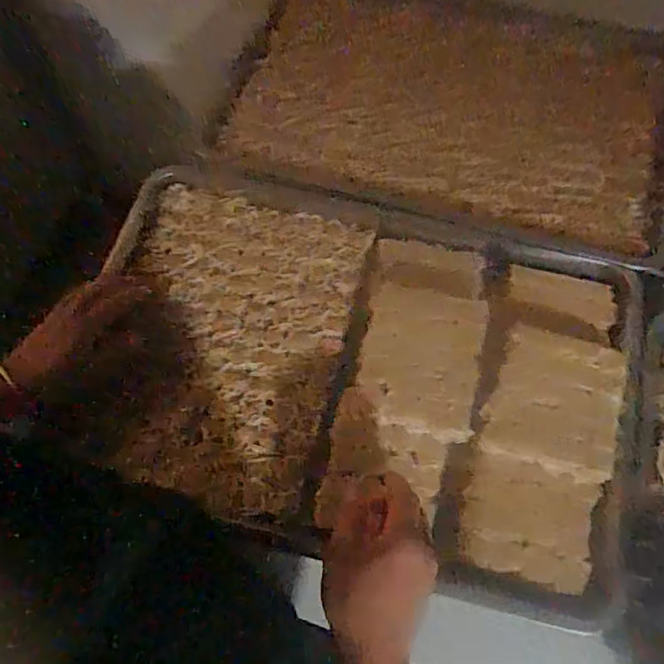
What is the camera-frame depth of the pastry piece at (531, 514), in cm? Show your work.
Edges: (462, 503), (588, 541)
True size across the line of sight: about 13.0 cm
Size in pixels = sqrt((588 - 462)^2 + (541 - 503)^2) = 132 px
Focal length: about 550 px
Distance = focal length * true size / size in pixels = 550 * 13.0 / 132 = 54.2 cm
